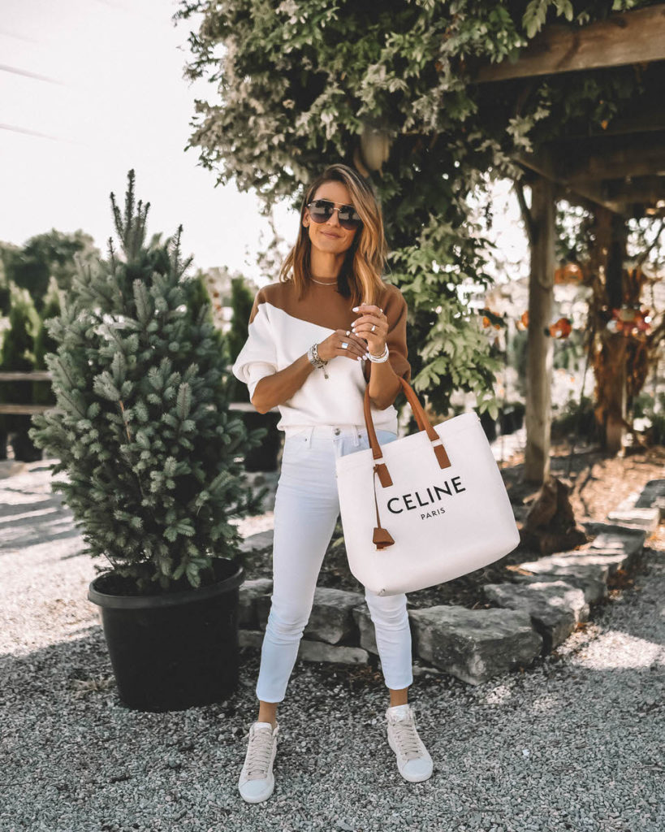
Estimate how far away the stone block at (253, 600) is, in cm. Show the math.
Edges: (256, 579), (253, 629)
Actual span ≈ 23.1 cm
Apparent span = sqrt((256 - 253)^2 + (629 - 579)^2) = 50 px
Focal length ≈ 690 px
Depth = focal length * actual span / apparent span = 690 * 23.1 / 50 = 318.8 cm
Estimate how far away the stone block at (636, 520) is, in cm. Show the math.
Edges: (606, 518), (659, 518)
Actual span ≈ 37.3 cm
Apparent span = 659 - 606 = 53 px
Depth = focal length * actual span / apparent span = 690 * 37.3 / 53 = 485.6 cm
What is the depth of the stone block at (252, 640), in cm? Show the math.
Edges: (238, 639), (263, 639)
Actual span ≈ 11.0 cm
Apparent span = 263 - 238 = 25 px
Depth = focal length * actual span / apparent span = 690 * 11.0 / 25 = 303.6 cm
